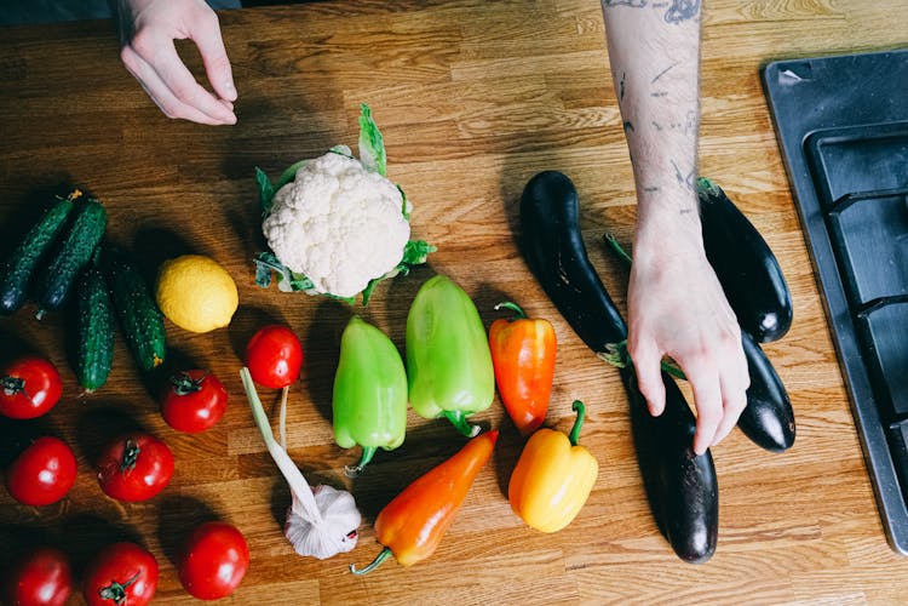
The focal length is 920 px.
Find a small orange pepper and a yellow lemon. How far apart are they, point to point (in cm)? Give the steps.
Small orange pepper: at (429, 506), depth: about 76.3 cm
Yellow lemon: at (196, 293), depth: about 76.9 cm
Gap in the image plane: about 26.2 cm
Depth gap = 76.9 - 76.3 = 0.6 cm
Straight-line distance = sqrt(gap in the image plane^2 + depth gap^2) = sqrt(26.2^2 + 0.6^2) = 26.2 cm
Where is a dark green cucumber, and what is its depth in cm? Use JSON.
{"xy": [93, 326], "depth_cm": 77.2}
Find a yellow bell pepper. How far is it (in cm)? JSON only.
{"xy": [552, 478], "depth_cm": 76.4}
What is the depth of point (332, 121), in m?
0.872
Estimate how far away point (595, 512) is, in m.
0.803
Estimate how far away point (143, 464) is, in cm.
75.3
